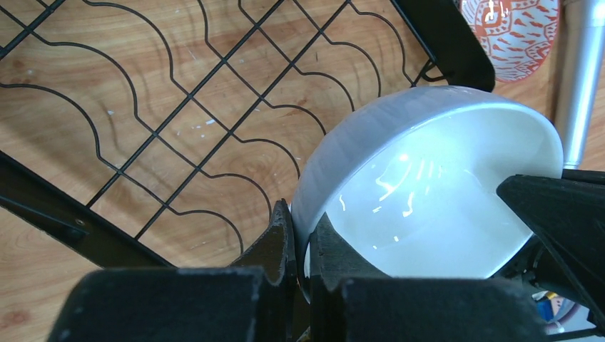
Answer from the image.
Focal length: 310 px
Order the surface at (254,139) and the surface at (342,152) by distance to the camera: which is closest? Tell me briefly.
The surface at (342,152), it seems.
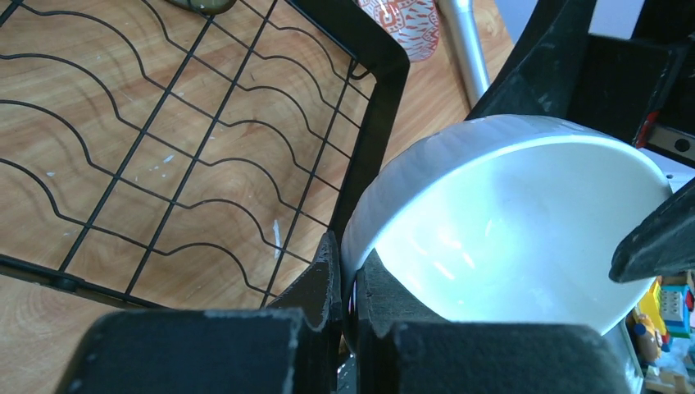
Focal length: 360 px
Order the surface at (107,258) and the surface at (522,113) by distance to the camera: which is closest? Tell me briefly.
The surface at (522,113), it seems.
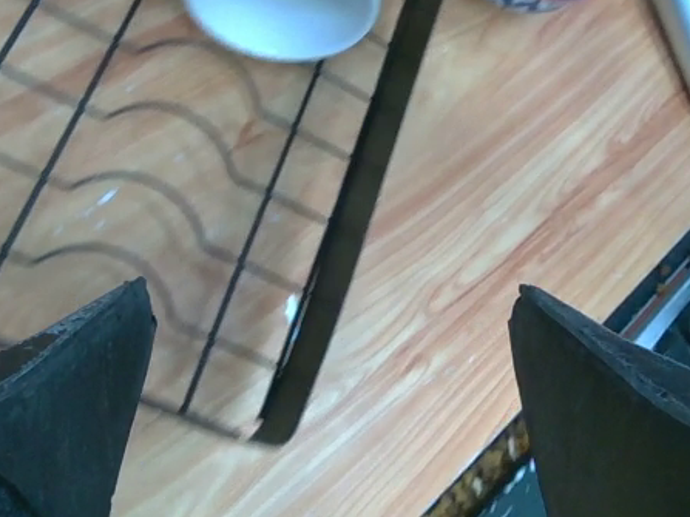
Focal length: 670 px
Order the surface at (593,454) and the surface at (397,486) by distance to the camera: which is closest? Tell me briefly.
The surface at (593,454), it seems.
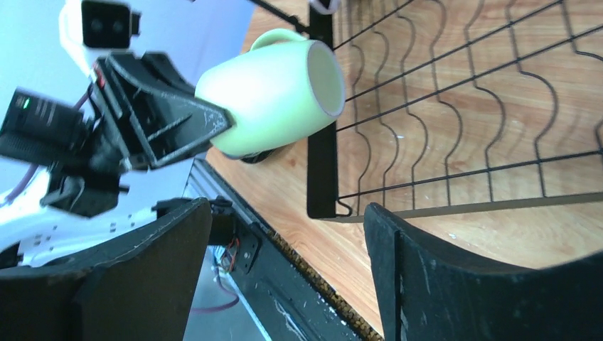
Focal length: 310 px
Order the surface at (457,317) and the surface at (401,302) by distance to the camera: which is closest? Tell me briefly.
The surface at (457,317), it seems.
